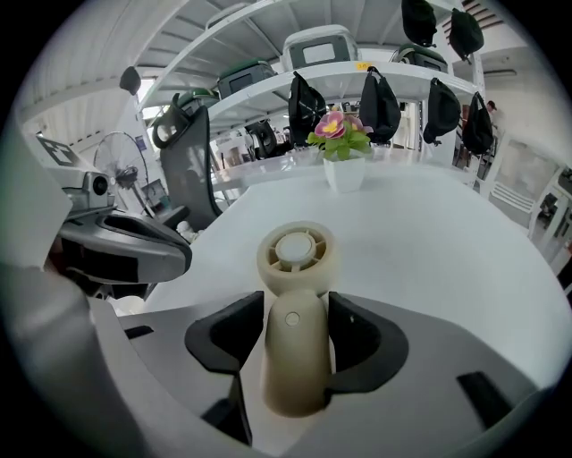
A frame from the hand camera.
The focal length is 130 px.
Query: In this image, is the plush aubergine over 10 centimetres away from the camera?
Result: Plush aubergine not found.
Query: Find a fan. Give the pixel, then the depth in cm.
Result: (294, 344), 6.9 centimetres
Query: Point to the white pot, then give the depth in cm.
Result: (346, 174), 23.4 centimetres
